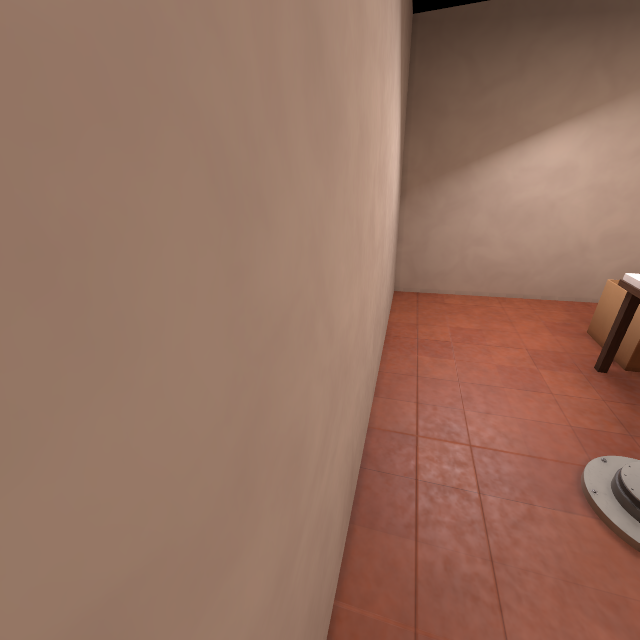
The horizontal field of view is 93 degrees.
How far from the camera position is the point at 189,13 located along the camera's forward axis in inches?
8.61

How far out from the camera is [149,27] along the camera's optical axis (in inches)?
7.43

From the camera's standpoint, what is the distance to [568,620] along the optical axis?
3.546 ft

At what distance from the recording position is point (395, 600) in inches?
45.38

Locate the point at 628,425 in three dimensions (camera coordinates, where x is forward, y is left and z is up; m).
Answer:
(1.840, -1.876, -0.642)

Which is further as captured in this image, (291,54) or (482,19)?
(482,19)

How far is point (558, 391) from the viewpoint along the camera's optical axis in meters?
2.134

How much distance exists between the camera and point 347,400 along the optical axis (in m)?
1.060

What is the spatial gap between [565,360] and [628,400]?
0.482 m

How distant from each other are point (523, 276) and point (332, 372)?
11.773ft

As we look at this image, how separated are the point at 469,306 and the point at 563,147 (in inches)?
67.16

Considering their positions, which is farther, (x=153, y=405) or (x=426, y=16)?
(x=426, y=16)

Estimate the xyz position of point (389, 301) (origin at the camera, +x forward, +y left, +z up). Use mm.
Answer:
(3140, -721, 192)

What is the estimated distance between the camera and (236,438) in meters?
0.336

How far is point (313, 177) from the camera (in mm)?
510

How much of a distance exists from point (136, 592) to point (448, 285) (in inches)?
156.49

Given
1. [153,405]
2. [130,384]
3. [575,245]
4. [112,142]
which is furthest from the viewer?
[575,245]

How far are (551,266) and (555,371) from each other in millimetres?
1597

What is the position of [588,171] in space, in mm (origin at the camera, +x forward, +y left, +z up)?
(2905, -2578, 1426)

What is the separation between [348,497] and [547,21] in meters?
3.947

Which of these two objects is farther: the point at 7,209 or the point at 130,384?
the point at 130,384

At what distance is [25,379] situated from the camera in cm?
14.2

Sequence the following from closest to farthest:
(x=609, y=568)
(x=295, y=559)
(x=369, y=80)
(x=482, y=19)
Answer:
(x=295, y=559) → (x=369, y=80) → (x=609, y=568) → (x=482, y=19)
